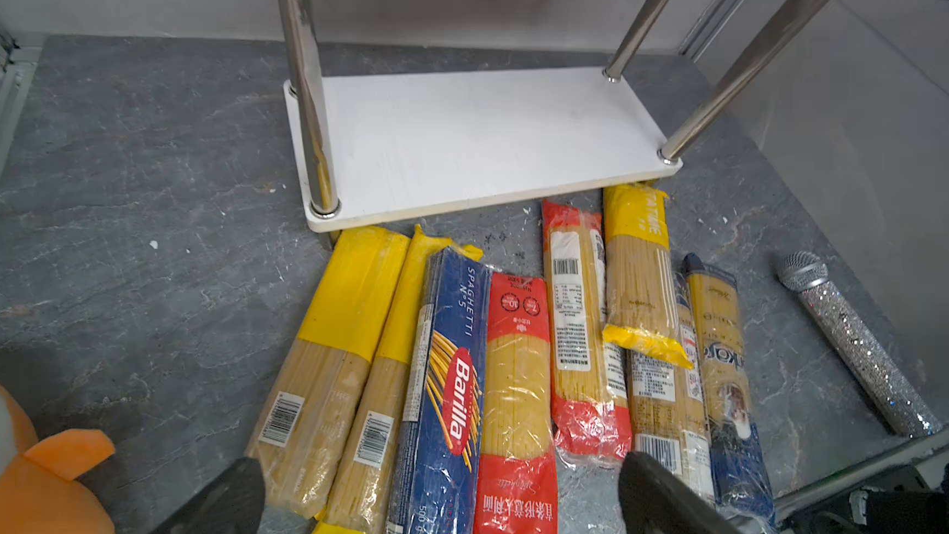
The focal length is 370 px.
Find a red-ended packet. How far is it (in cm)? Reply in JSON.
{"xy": [588, 388], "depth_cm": 37.3}
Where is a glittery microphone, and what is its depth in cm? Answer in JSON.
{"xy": [880, 365], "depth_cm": 45.6}
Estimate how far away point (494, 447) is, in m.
0.330
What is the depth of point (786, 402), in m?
0.446
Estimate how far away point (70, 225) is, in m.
0.378
